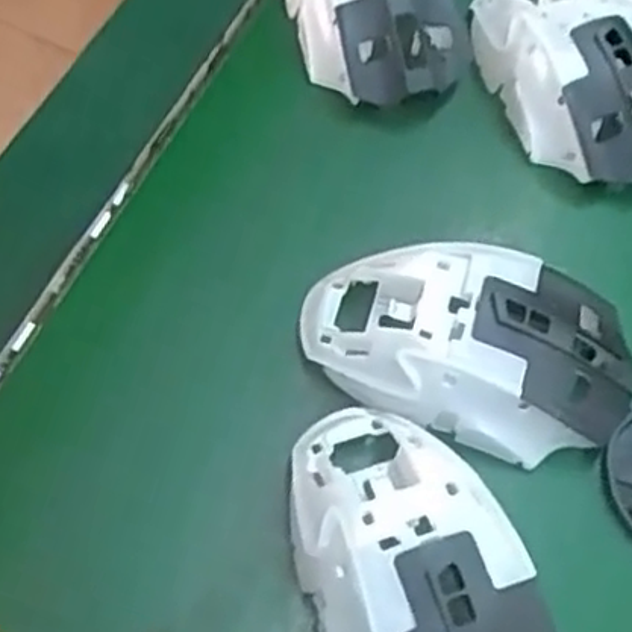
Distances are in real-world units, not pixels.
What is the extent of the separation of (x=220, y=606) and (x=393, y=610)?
59 mm

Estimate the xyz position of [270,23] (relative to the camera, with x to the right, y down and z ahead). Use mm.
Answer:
(-21, -134, 439)

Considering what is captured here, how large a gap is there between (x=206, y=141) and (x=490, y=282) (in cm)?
15.3

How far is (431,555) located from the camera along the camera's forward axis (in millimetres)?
284

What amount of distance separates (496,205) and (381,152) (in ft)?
0.172

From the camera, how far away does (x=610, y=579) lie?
33.2 cm

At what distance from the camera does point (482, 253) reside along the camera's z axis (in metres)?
0.339

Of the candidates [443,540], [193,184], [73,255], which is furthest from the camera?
[193,184]

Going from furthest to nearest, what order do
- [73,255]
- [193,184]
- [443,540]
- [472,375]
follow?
[193,184]
[73,255]
[472,375]
[443,540]

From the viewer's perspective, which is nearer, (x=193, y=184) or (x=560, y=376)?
(x=560, y=376)

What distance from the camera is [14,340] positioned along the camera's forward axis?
0.348m

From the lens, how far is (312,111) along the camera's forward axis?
0.417 m

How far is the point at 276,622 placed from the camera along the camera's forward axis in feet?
1.003

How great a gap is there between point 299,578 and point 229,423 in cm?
6.5

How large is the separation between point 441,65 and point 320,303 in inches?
4.89

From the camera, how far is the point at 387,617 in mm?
280

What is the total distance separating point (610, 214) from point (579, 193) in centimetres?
1.5

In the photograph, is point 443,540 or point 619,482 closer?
point 443,540

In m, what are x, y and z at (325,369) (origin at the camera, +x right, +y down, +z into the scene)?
(0.003, 0.019, 0.346)

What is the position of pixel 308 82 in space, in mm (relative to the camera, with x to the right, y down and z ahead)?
(-3, -102, 419)

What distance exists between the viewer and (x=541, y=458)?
0.334m

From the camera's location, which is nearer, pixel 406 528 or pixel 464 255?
pixel 406 528

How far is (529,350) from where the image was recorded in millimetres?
323
